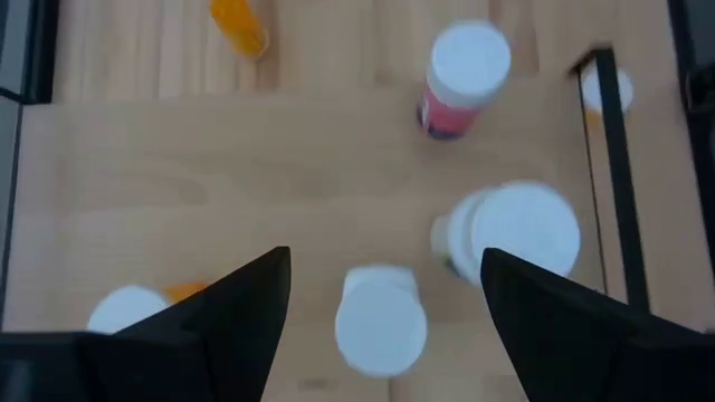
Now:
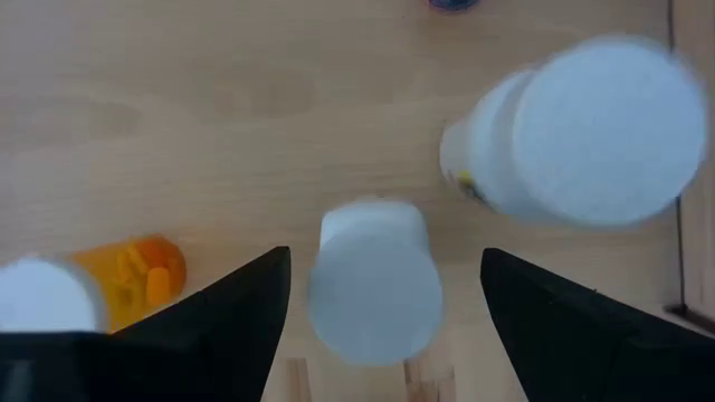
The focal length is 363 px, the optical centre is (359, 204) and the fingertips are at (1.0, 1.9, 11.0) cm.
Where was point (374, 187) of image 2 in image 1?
[380, 258]
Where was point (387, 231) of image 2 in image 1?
[389, 285]
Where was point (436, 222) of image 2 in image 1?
[425, 289]
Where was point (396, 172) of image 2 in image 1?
[397, 248]
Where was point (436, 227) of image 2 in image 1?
[425, 292]
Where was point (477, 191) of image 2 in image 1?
[454, 268]
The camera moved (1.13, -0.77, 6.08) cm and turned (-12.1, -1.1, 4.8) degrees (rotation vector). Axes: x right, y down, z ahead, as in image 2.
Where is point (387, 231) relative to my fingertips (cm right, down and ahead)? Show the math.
In image 1: (389, 285)
Lens distortion: small
With the camera's turn undone = (389, 285) rotated by (12.1, 1.1, -4.8) degrees = (399, 204)
Disparity in y = 204 − 231 = -27 px
Pixels from centre = 204 − 204 = 0 px
Depth = (focal length × move down − pixels from centre × move ahead) ÷ disparity = (363 × (-0.77) − 0 × 6.08) ÷ (-27) = (-279.51 − 0) ÷ (-27) = -279.51 ÷ (-27) = 10.4 cm
Right of the camera = (x − centre x) × depth ÷ focal length = (387 − 359) × 10.4 ÷ 363 = 0.8 cm
Down from the camera = (y − centre y) × depth ÷ focal length = (231 − 204) × 10.4 ÷ 363 = 0.8 cm
From the fingertips = (right, down, depth) − fingertips = (0.8, 0.8, 10.4) − (1.0, 1.9, 11.0) = (-0.2, -1.1, -0.6) cm
Between the fingers? maybe
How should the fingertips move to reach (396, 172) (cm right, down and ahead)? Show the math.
In image 1: (397, 248)
Lens distortion: small
With the camera's turn undone = (397, 248) rotated by (12.1, 1.1, -4.8) degrees = (404, 168)
Disparity in x = 404 − 396 = 8 px, too small to triangulate
Depth ≈ 18.1 cm
Right of the camera = (x − centre x) × depth ÷ focal length = (396 − 359) × 18.1 ÷ 363 = 1.8 cm
Down from the camera = (y − centre y) × depth ÷ focal length = (172 − 204) × 18.1 ÷ 363 = -1.6 cm
From the fingertips = (right, down, depth) − fingertips = (1.8, -1.6, 18.1) − (1.0, 1.9, 11.0) = (0.8, -3.5, 7.1) cm
Between the fingers? no
